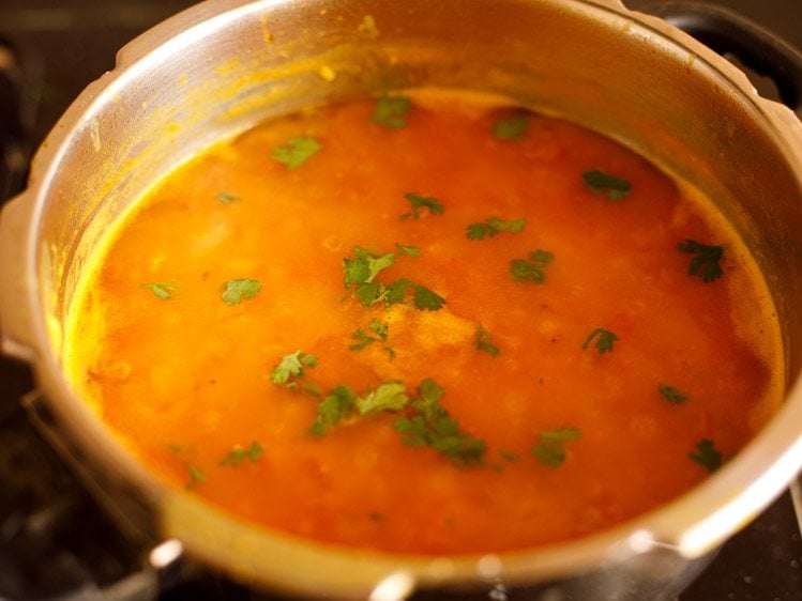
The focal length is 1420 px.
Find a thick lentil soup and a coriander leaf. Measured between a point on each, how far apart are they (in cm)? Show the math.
Thick lentil soup: pixel (427, 330), depth ≈ 40.7 cm
Coriander leaf: pixel (438, 428), depth ≈ 38.1 cm
Gap in the image plane ≈ 2.6 cm
Depth gap = 40.7 - 38.1 = 2.6 cm
Total distance = √(gap in the image plane² + depth gap²) = √(2.6² + 2.6²) = 3.7 cm
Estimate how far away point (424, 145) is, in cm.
46.5
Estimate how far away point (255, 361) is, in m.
0.400
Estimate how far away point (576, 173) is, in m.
0.458
